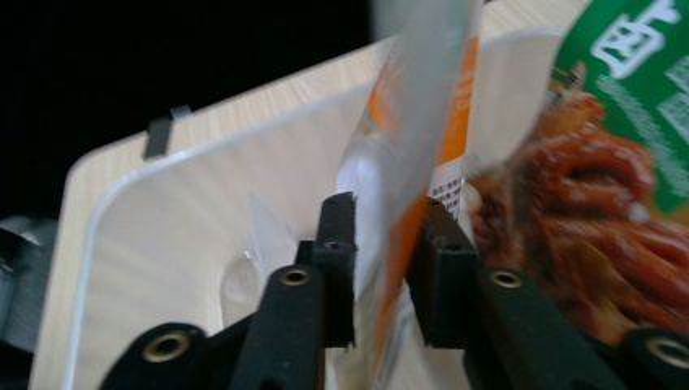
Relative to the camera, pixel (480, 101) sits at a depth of 0.193 m.
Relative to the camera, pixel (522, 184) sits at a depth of 0.167 m.
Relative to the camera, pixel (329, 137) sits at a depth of 0.178 m.
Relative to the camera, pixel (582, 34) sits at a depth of 0.146 m.
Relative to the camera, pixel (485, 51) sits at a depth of 0.168 m.
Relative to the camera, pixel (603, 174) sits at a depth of 0.124 m.
